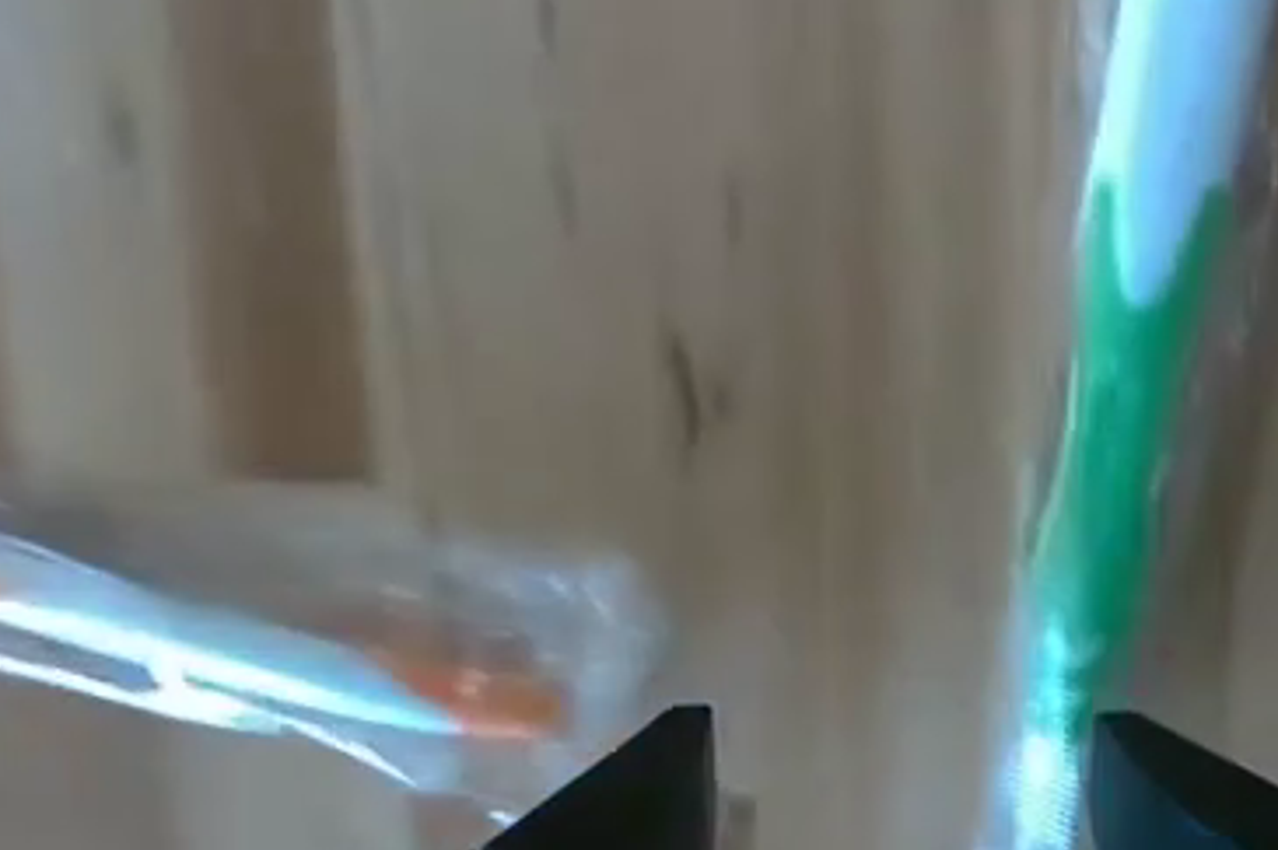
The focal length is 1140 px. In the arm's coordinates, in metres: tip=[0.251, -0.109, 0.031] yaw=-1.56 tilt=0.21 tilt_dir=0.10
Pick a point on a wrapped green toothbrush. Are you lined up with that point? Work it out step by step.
Wrapped green toothbrush: pixel (1083, 606)
Going straight down, the gripper lands at: (883, 711)
Offset right in the picture ≈ 0.022 m
Offset up in the picture ≈ 0.014 m
Picture right, in the arm's axes = (cos(yaw), sin(yaw)) = (cos(-1.56), sin(-1.56)) = (0.011, -1.000)
Picture up, in the arm's axes = (-sin(yaw), cos(yaw)) = (1.000, 0.011)
Move = offset right · picture right + offset up · picture up = 0.022 · (0.011, -1.000) + 0.014 · (1.000, 0.011) = (0.014, -0.022) m
Target = tip + move = (0.251, -0.109) + (0.014, -0.022) = (0.265, -0.131) m
Length of the move = √(0.014² + (-0.022)²) = 0.026 m
Lined up (within 0.02 m)? 0.026 ≥ 0.02, so no
